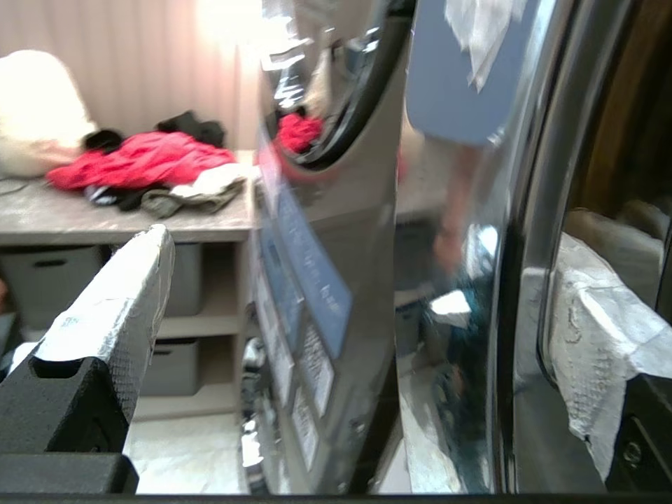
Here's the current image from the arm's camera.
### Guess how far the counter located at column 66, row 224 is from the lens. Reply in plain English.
The counter located at column 66, row 224 sits 1208mm from the camera.

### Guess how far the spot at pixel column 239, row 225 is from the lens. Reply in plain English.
The spot at pixel column 239, row 225 sits 1283mm from the camera.

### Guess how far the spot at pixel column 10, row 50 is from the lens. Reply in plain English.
The spot at pixel column 10, row 50 sits 1484mm from the camera.

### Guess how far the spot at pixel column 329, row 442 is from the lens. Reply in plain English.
The spot at pixel column 329, row 442 sits 563mm from the camera.

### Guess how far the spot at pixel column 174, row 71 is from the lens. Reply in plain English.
The spot at pixel column 174, row 71 sits 1649mm from the camera.

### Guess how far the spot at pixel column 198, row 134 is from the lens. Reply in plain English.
The spot at pixel column 198, row 134 sits 1674mm from the camera.

